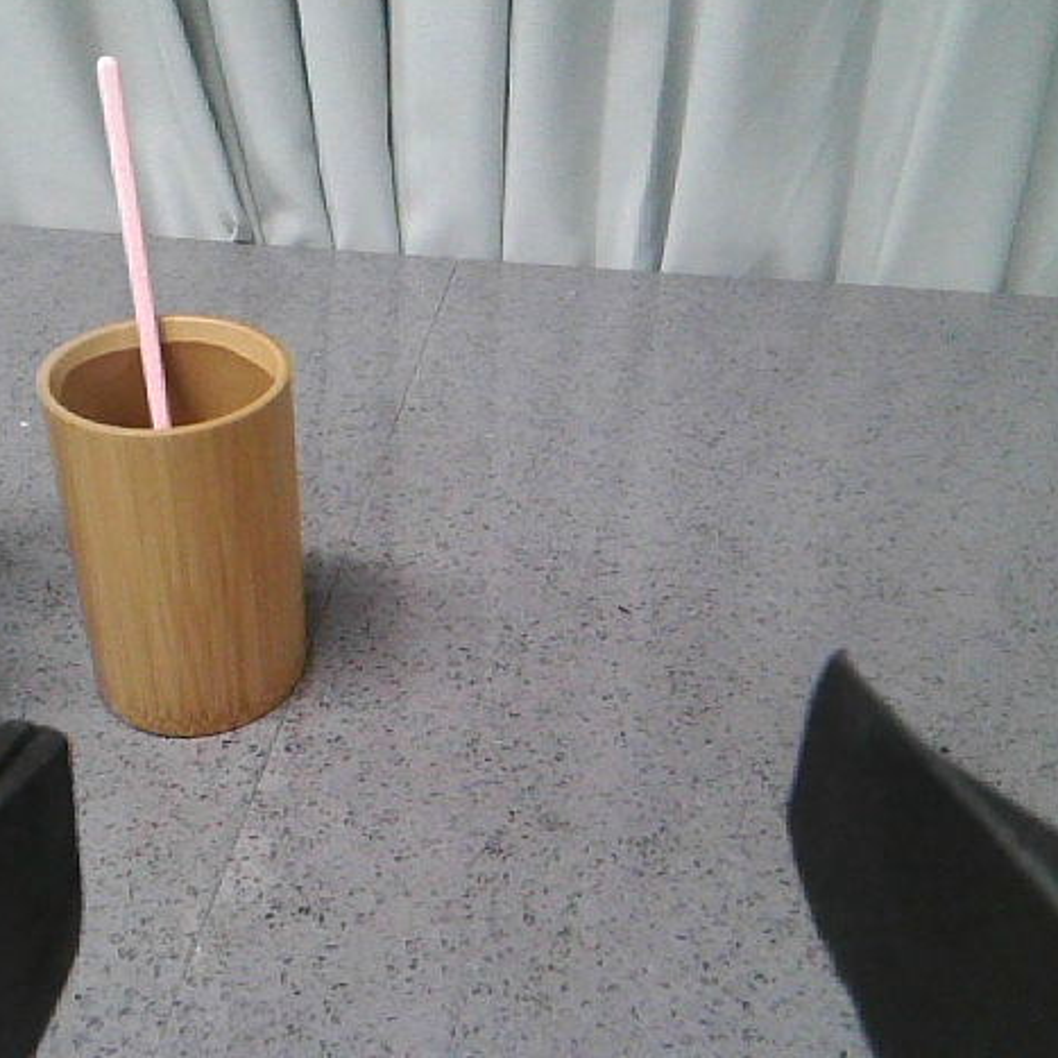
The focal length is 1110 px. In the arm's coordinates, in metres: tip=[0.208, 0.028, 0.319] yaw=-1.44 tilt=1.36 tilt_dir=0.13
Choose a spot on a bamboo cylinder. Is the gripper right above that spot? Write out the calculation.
Bamboo cylinder: pixel (175, 526)
Spot straight below the gripper: below the image
Gap right in the image ≈ -0.080 m
Gap up in the image ≈ 0.208 m
Image right, in the arm's axes = (cos(yaw), sin(yaw)) = (cos(-1.44), sin(-1.44)) = (0.130, -0.991)
Image up, in the arm's axes = (-sin(yaw), cos(yaw)) = (0.991, 0.130)
Move = gap right × image right + gap up × image up = -0.080 × (0.130, -0.991) + 0.208 × (0.991, 0.130) = (0.196, 0.106) m
New position = tip + move = (0.208, 0.028) + (0.196, 0.106) = (0.404, 0.134) m
Distance to move = √(0.196² + 0.106²) = 0.223 m
Lined up (within 0.02 m)? 0.223 ≥ 0.02, so no
